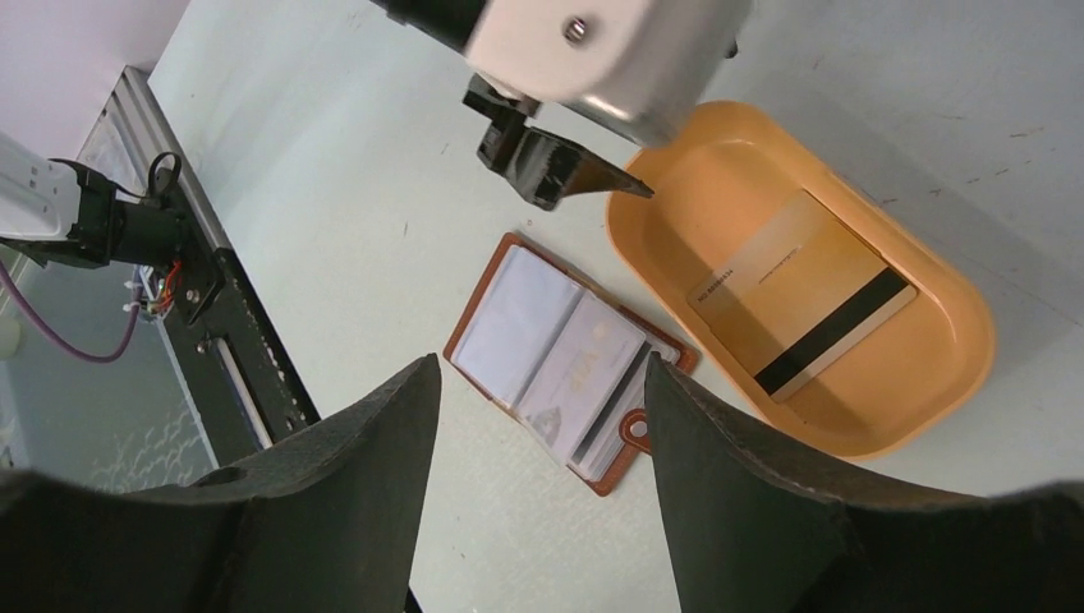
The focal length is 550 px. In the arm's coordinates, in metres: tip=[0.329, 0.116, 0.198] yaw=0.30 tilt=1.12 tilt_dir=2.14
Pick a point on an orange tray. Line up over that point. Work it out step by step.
Orange tray: pixel (727, 173)
Spot straight below the gripper: (703, 382)
Gap right in the picture ~ 0.021 m
Gap up in the picture ~ 0.120 m
Picture right, in the arm's axes = (cos(yaw), sin(yaw)) = (cos(0.30), sin(0.30)) = (0.955, 0.296)
Picture up, in the arm's axes = (-sin(yaw), cos(yaw)) = (-0.296, 0.955)
Move = gap right * picture right + gap up * picture up = 0.021 * (0.955, 0.296) + 0.120 * (-0.296, 0.955) = (-0.015, 0.121) m
New position = tip + move = (0.329, 0.116) + (-0.015, 0.121) = (0.314, 0.237) m
Length of the move = sqrt((-0.015)**2 + 0.121**2) = 0.122 m
Lined up before the move (within 0.02 m)? 0.122 >= 0.02, so no
